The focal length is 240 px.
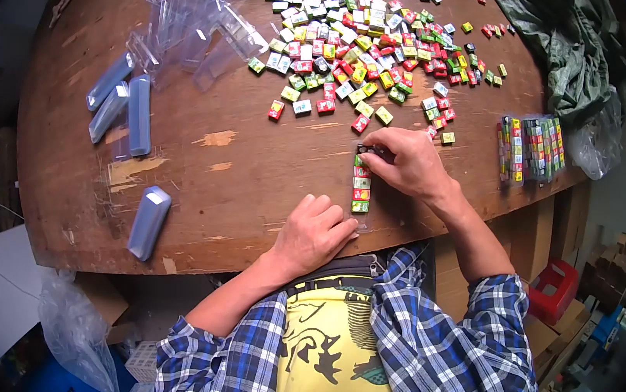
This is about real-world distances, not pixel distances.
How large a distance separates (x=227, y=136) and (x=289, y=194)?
129 millimetres

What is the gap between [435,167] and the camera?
27.2cm

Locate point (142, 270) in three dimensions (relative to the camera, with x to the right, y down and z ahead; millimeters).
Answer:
(-334, 150, 364)

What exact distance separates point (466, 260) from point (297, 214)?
0.855 ft

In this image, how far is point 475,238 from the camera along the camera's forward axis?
26.9cm

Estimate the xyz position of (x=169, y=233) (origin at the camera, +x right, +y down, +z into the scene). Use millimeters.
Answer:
(-248, 68, 356)

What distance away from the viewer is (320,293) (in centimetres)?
30.0

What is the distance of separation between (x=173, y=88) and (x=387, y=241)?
44.1 centimetres

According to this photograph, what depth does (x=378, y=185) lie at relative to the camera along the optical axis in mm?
354

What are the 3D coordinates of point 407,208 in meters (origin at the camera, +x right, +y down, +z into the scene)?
(0.152, 0.020, 0.363)

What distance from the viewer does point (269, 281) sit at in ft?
1.046

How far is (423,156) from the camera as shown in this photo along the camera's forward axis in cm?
26.4

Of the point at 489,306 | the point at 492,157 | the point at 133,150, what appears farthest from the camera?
the point at 492,157

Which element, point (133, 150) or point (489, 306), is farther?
point (133, 150)

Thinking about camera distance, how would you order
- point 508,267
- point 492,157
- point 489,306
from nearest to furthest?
point 489,306 → point 508,267 → point 492,157

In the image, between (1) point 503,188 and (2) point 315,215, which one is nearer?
(2) point 315,215

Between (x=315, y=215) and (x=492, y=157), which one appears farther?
(x=492, y=157)

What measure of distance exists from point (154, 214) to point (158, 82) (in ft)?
0.733

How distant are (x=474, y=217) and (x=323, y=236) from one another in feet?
0.699

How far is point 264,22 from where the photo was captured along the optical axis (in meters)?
0.308

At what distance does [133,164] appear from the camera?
33.3cm

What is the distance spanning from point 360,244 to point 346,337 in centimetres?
16.4

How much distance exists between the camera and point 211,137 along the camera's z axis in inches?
13.25
